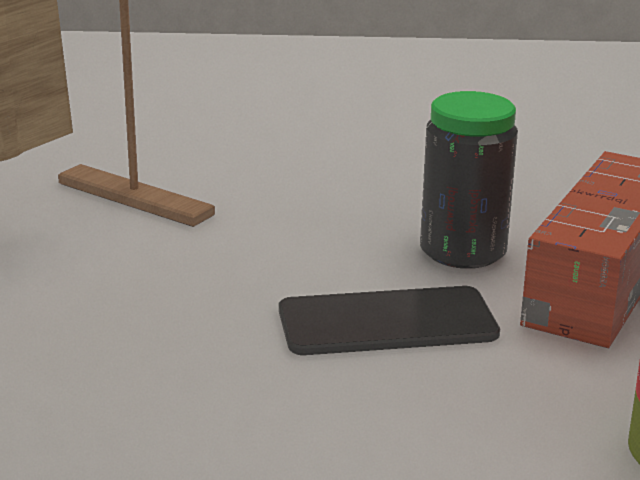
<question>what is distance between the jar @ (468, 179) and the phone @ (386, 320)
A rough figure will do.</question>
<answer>0.14 metres</answer>
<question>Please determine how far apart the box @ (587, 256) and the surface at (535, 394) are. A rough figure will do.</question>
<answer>0.11 metres</answer>
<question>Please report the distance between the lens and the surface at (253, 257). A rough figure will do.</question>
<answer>1.03 metres</answer>
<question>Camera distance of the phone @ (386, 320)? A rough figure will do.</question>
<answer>0.92 metres</answer>
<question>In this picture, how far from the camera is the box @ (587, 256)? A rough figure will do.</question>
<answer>0.88 metres</answer>
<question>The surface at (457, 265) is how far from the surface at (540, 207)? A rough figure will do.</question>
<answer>0.15 metres</answer>
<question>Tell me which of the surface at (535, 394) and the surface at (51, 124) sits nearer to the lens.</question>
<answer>the surface at (535, 394)</answer>
